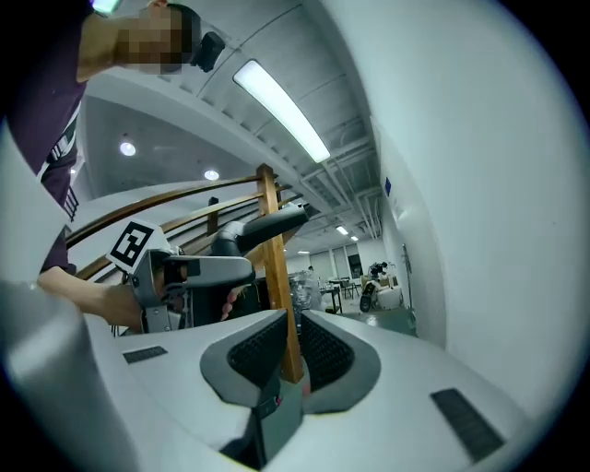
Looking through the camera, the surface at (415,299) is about 49.6 inches away.
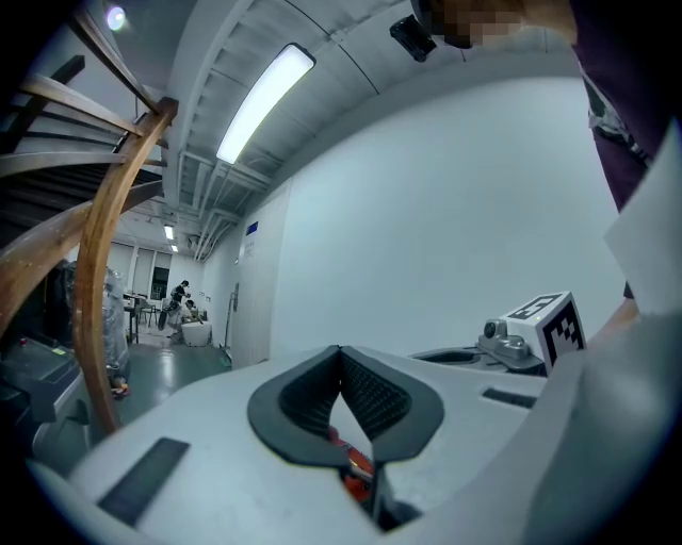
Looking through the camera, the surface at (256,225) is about 68.6 inches away.
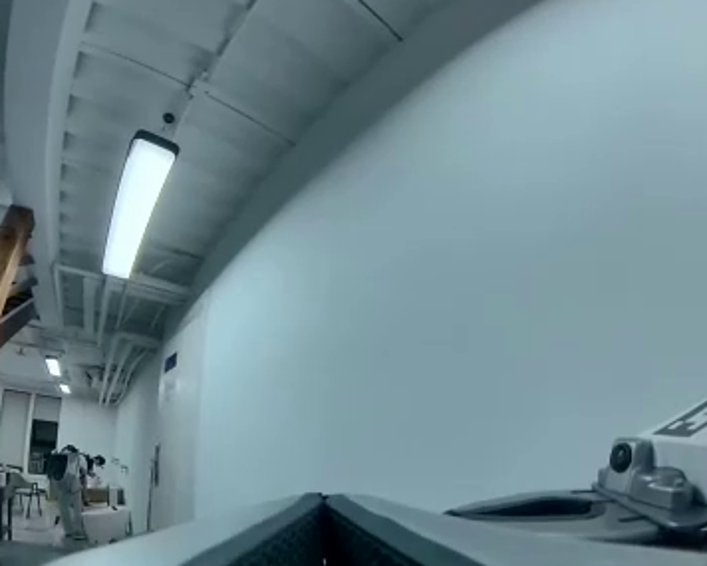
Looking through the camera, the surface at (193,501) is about 48.6 inches away.
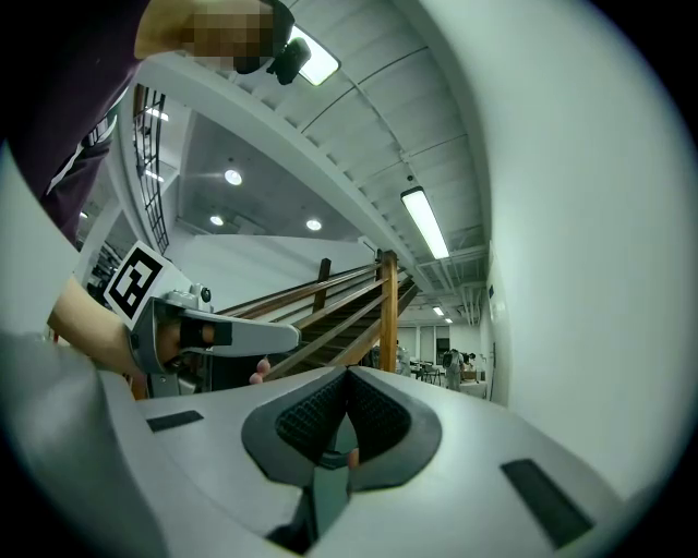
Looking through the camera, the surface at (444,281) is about 119.7 inches away.
